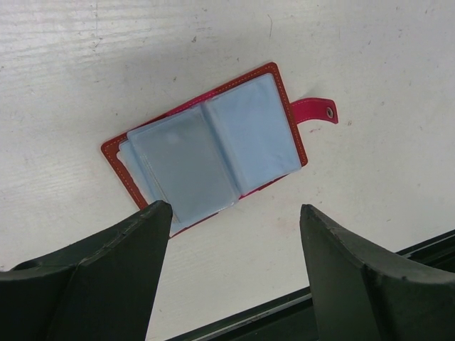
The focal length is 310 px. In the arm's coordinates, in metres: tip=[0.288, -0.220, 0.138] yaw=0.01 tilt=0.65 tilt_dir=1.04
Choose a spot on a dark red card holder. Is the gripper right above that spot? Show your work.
Dark red card holder: pixel (307, 109)
Spot straight below the gripper: (187, 150)
Error right in the picture ≈ 0.116 m
Error up in the picture ≈ 0.027 m
Picture right, in the arm's axes = (cos(yaw), sin(yaw)) = (cos(0.01), sin(0.01)) = (1.000, 0.010)
Picture up, in the arm's axes = (-sin(yaw), cos(yaw)) = (-0.010, 1.000)
Move = error right · picture right + error up · picture up = 0.116 · (1.000, 0.010) + 0.027 · (-0.010, 1.000) = (0.116, 0.028) m
New position = tip + move = (0.288, -0.220) + (0.116, 0.028) = (0.404, -0.192) m
Length of the move = √(0.116² + 0.028²) = 0.119 m
Lined up (within 0.02 m)? 0.119 ≥ 0.02, so no
